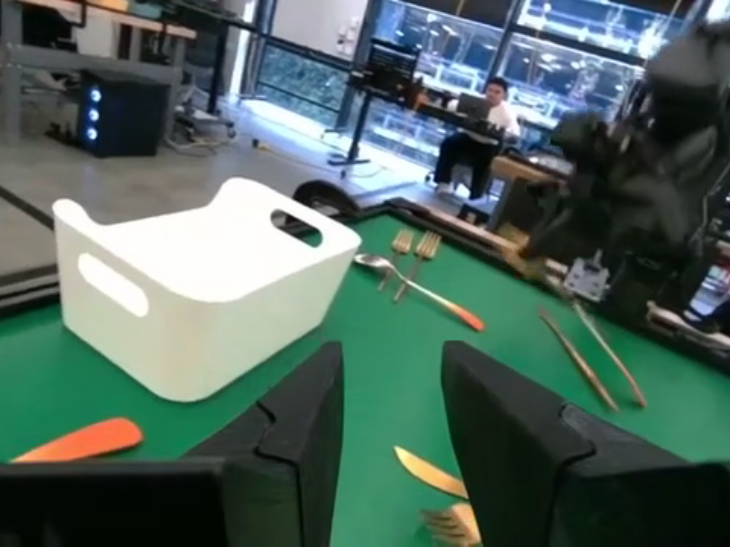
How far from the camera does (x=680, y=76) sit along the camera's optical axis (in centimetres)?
40.4

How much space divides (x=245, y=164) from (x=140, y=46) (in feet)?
3.651

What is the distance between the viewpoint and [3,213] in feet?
6.876

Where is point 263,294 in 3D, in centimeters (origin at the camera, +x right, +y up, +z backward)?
(-6.2, -1.2, -29.7)

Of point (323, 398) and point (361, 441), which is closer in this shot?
point (323, 398)

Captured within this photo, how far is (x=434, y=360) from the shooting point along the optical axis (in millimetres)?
436

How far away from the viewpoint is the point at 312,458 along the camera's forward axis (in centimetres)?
6.5

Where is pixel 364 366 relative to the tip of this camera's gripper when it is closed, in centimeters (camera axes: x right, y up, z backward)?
(-0.7, -5.5, -28.5)

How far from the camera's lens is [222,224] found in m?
0.441

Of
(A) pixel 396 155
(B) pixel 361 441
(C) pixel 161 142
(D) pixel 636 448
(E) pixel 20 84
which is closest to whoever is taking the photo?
(D) pixel 636 448

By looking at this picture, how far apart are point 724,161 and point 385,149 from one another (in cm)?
489.8

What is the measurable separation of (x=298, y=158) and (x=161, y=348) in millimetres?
4403

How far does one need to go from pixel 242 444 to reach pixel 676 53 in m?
0.489

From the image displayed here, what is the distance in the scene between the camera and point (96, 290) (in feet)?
0.945

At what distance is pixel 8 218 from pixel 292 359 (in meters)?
2.272

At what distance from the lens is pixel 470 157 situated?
463.9 centimetres

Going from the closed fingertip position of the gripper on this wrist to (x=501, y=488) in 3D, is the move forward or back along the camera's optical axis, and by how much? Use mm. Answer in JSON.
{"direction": "back", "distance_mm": 33}

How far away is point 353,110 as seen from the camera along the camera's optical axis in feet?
16.952

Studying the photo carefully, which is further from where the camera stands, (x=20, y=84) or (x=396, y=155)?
(x=396, y=155)

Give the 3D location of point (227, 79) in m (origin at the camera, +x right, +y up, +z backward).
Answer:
(-1.474, 2.067, -5.213)

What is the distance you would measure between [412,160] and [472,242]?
450.9 centimetres

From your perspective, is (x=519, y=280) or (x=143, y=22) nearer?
(x=519, y=280)

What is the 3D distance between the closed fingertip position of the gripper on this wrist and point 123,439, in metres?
0.210

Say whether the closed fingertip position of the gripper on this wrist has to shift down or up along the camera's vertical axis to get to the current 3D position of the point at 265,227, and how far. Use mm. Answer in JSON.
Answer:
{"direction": "up", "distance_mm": 63}

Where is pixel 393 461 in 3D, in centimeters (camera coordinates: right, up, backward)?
(1.7, -11.9, -31.1)

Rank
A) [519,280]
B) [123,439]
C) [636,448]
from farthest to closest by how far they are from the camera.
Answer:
[519,280] > [123,439] > [636,448]

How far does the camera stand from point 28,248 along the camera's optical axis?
189.5 centimetres
